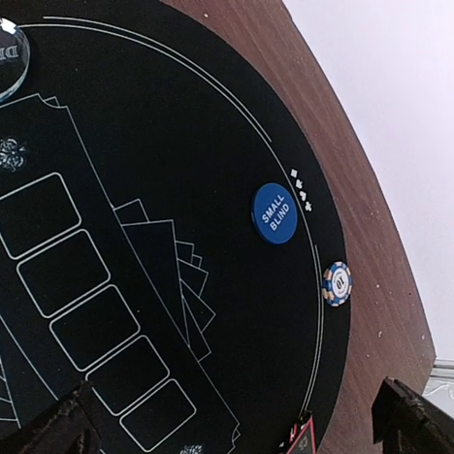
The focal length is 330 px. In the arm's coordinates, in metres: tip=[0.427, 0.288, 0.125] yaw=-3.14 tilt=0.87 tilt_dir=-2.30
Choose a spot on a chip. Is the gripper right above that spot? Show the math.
Chip: at (337, 278)
Where the gripper would land: (125, 353)
Gap right in the image ≈ 0.195 m
Gap up in the image ≈ 0.047 m
Image right, in the arm's axes = (cos(yaw), sin(yaw)) = (cos(-3.14), sin(-3.14)) = (-1.000, -0.002)
Image up, in the arm's axes = (-sin(yaw), cos(yaw)) = (0.002, -1.000)
Move = gap right * image right + gap up * image up = 0.195 * (-1.000, -0.002) + 0.047 * (0.002, -1.000) = (-0.195, -0.047) m
Goal = tip + move = (0.427, 0.288) + (-0.195, -0.047) = (0.232, 0.241) m
Length of the move = sqrt((-0.195)^2 + (-0.047)^2) = 0.201 m
Lined up (within 0.02 m)? 0.201 >= 0.02, so no
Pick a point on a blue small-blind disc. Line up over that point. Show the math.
Blue small-blind disc: at (274, 208)
Where the gripper would land: (125, 353)
Gap right in the image ≈ 0.116 m
Gap up in the image ≈ 0.102 m
Image right, in the arm's axes = (cos(yaw), sin(yaw)) = (cos(-3.14), sin(-3.14)) = (-1.000, -0.002)
Image up, in the arm's axes = (-sin(yaw), cos(yaw)) = (0.002, -1.000)
Move = gap right * image right + gap up * image up = 0.116 * (-1.000, -0.002) + 0.102 * (0.002, -1.000) = (-0.116, -0.102) m
Goal = tip + move = (0.427, 0.288) + (-0.116, -0.102) = (0.311, 0.186) m
Length of the move = sqrt((-0.116)^2 + (-0.102)^2) = 0.154 m
Already lined up (within 0.02 m)? 0.154 >= 0.02, so no
